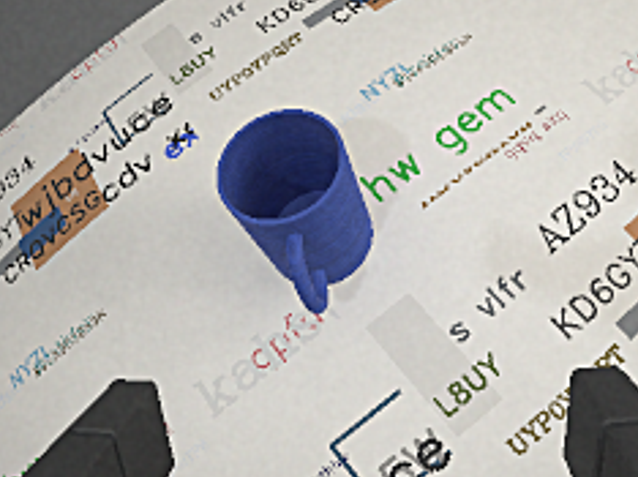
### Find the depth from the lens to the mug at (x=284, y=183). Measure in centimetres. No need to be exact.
I'd estimate 44 centimetres.

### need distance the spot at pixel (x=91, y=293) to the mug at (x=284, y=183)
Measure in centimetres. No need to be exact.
roughly 19 centimetres

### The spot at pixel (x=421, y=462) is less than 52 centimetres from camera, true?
Yep.

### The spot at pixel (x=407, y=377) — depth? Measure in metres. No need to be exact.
About 0.39 metres from the camera.

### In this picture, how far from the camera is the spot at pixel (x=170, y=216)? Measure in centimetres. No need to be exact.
The camera is 49 centimetres from the spot at pixel (x=170, y=216).

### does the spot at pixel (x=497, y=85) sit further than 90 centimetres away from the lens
Nope.

